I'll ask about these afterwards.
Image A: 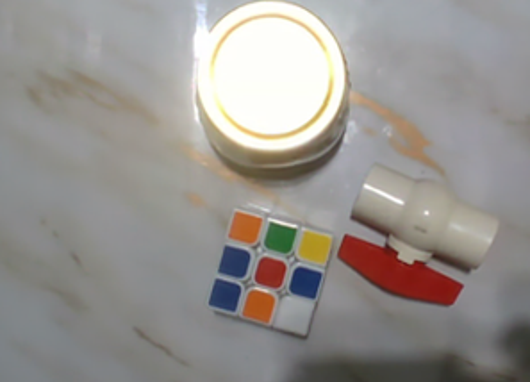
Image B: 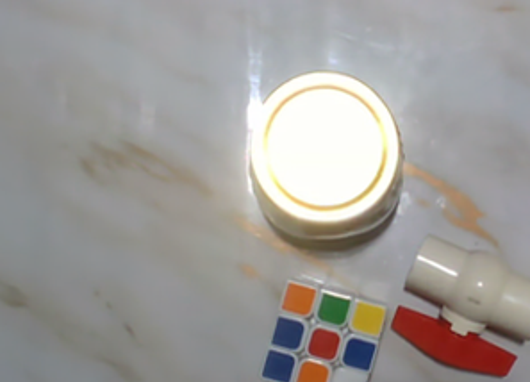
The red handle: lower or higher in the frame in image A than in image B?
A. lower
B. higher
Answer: B
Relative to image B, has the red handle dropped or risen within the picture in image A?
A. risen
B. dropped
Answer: A
